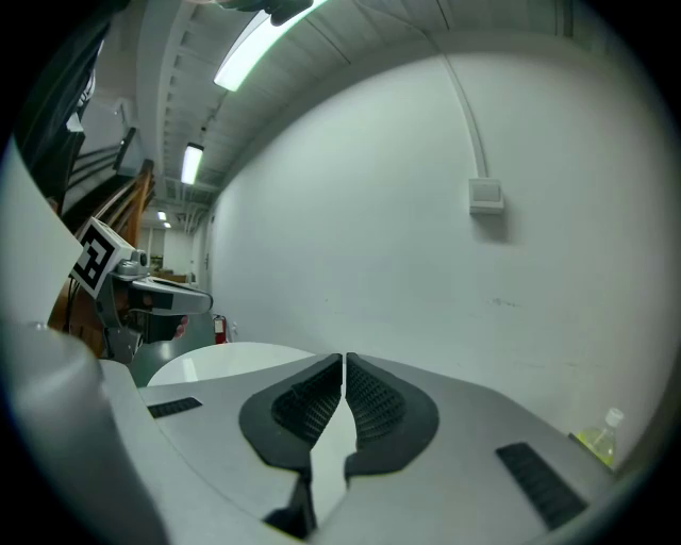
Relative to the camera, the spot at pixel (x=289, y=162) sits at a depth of 90.9 centimetres.
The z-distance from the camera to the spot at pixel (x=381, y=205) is 53.3 centimetres.
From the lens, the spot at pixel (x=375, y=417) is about 7.1 centimetres away.
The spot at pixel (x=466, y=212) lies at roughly 37.6 centimetres from the camera.
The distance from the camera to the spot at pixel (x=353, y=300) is 59.1 centimetres.
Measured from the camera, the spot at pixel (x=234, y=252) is 144.8 centimetres away.
